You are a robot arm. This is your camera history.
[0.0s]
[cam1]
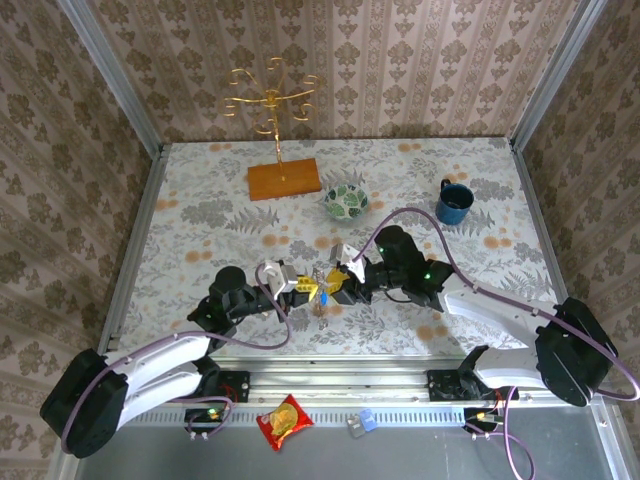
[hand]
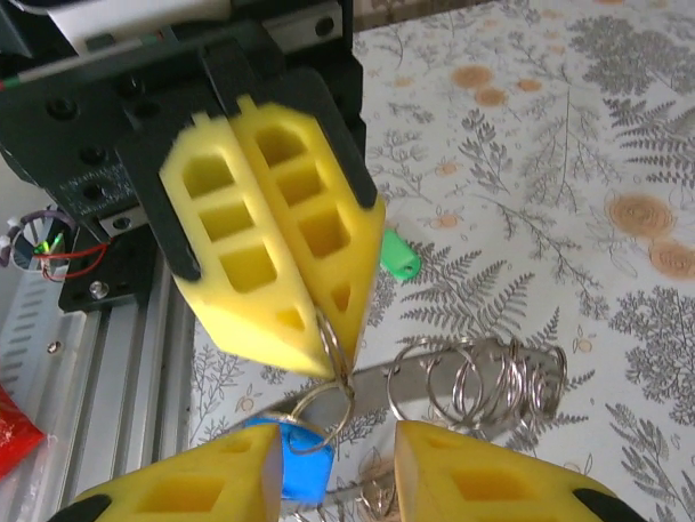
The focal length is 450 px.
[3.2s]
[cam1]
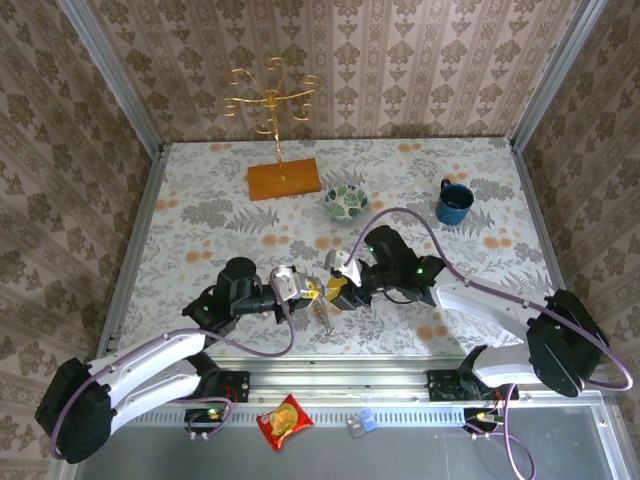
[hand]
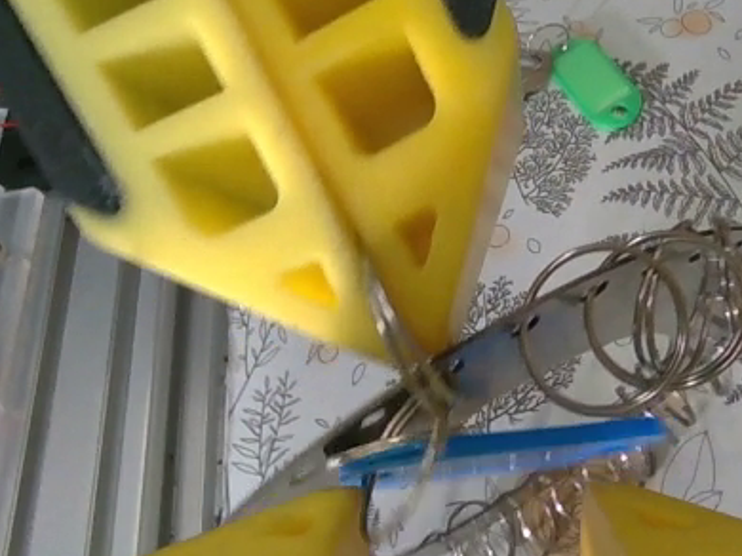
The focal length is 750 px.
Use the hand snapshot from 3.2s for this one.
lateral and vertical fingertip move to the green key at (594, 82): right by 50 millimeters and up by 5 millimeters
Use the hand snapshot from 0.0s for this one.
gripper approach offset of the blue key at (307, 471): 11 millimeters
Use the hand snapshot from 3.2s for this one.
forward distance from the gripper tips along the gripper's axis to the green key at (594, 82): 214 millimeters
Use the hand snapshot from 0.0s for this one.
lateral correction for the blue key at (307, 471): left by 8 millimeters
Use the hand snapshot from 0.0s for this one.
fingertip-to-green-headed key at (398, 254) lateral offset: right by 47 millimeters
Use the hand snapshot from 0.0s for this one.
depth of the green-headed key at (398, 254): 315 millimeters
